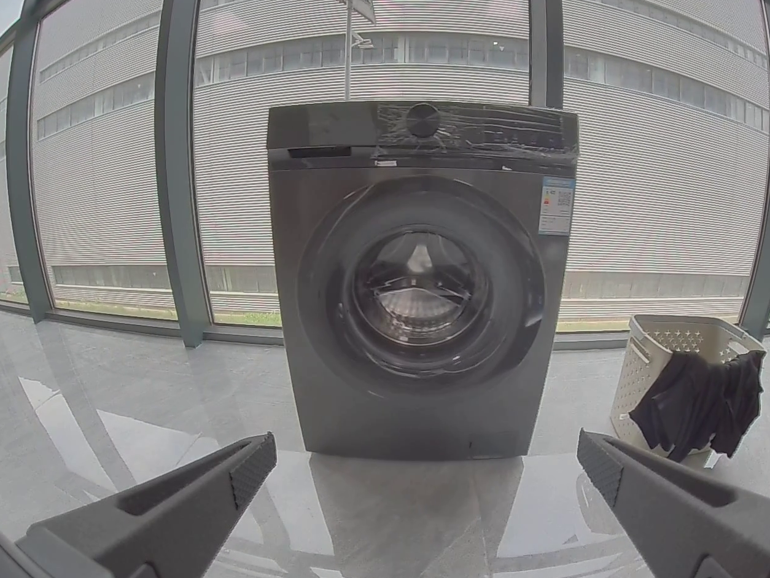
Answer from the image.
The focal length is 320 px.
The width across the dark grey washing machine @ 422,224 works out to 0.585 metres.
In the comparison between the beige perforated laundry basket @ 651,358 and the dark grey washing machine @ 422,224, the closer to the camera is the dark grey washing machine.
